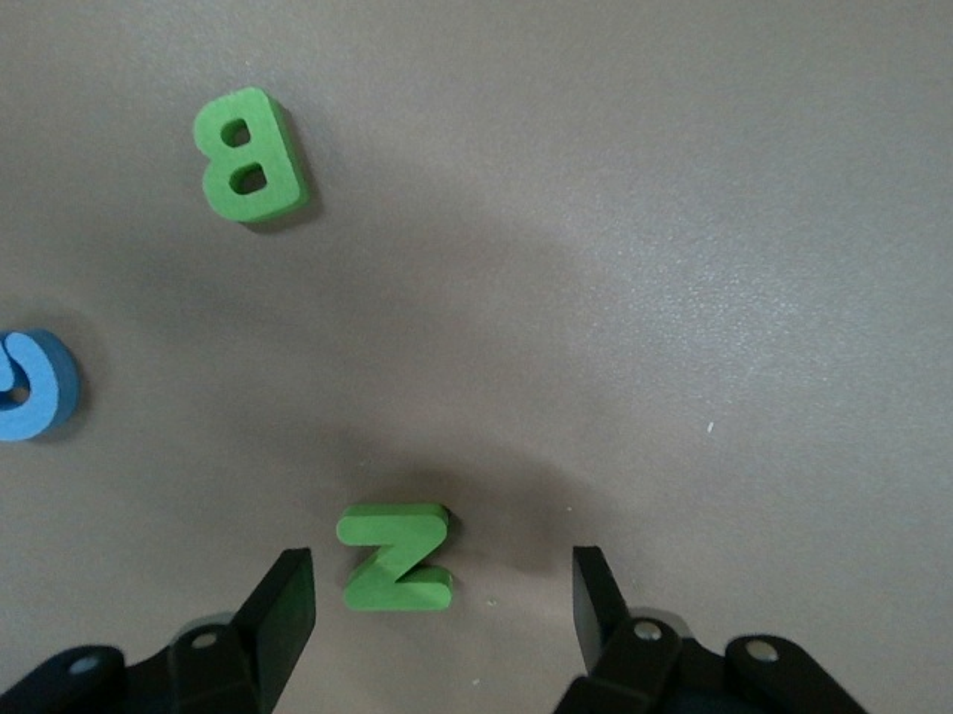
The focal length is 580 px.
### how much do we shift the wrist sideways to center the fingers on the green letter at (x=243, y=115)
5.0 cm left, roughly.

